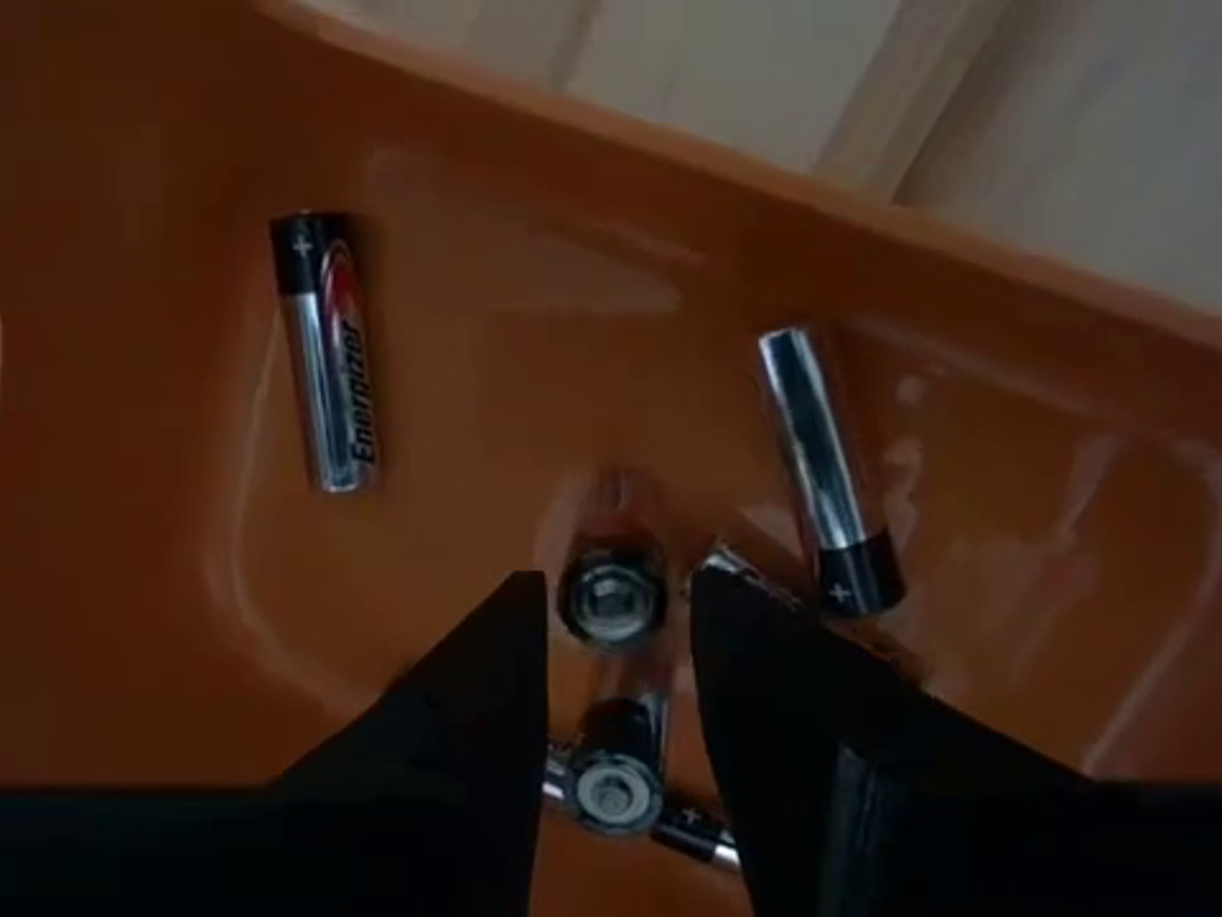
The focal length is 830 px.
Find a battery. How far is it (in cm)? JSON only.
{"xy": [314, 258], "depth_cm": 14.1}
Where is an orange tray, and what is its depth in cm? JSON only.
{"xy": [44, 154], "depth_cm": 10.1}
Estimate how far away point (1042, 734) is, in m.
0.144
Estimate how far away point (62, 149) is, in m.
0.102
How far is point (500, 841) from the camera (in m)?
0.066
